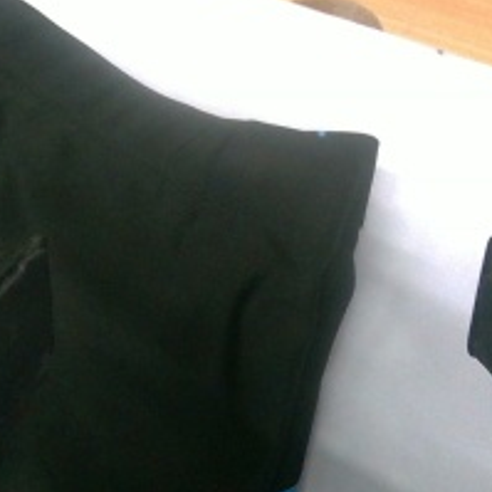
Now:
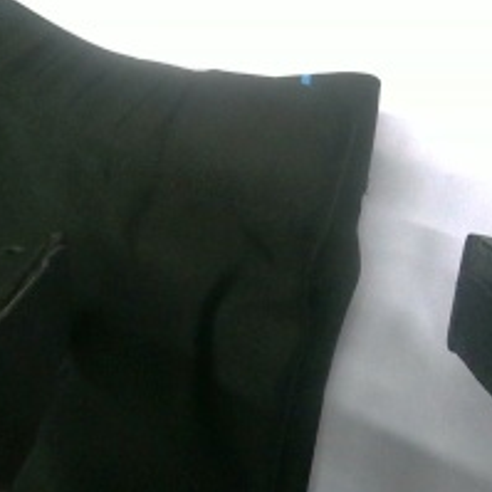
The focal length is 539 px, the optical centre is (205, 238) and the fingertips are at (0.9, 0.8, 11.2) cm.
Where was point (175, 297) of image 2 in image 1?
[212, 293]
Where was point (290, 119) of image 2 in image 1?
[308, 166]
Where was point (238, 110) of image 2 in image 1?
[266, 154]
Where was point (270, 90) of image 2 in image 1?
[294, 139]
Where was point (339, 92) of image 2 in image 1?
[346, 146]
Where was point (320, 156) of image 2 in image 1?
[331, 193]
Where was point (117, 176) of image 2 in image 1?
[170, 194]
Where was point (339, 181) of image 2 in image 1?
[346, 213]
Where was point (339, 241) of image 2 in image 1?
[342, 261]
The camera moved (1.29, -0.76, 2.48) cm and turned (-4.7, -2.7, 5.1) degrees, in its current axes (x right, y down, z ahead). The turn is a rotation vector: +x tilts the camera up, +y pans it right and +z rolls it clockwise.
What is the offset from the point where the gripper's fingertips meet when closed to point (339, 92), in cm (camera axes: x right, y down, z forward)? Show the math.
In image 1: (346, 146)
Lens distortion: small
With the camera's turn undone = (346, 146) rotated by (4.7, 2.7, -5.1) degrees = (365, 84)
Disparity in x = 365 − 339 = 26 px
Pixels from centre = 365 − 205 = 160 px
Depth = (focal length × move right − pixels from centre × move ahead) ÷ disparity = (539 × 1.29 − 160 × 2.48) ÷ 26 = (695.31 − 396.8) ÷ 26 = 298.51 ÷ 26 = 11.5 cm
Right of the camera = (x − centre x) × depth ÷ focal length = (339 − 205) × 11.5 ÷ 539 = 2.9 cm
Down from the camera = (y − centre y) × depth ÷ focal length = (92 − 238) × 11.5 ÷ 539 = -3.1 cm
Offset = (right, down, depth) − fingertips = (2.9, -3.1, 11.5) − (0.9, 0.8, 11.2) = (2.0, -3.9, 0.3) cm
Between the fingers? no
